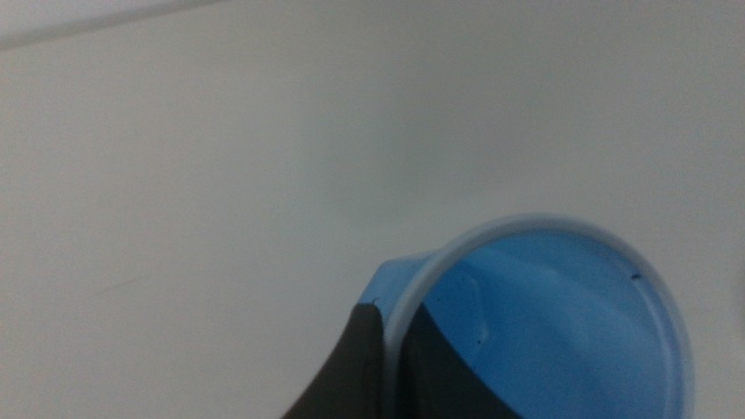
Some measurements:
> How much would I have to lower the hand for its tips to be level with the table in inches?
5.3 inches
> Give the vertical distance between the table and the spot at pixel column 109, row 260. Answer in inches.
0.0 inches
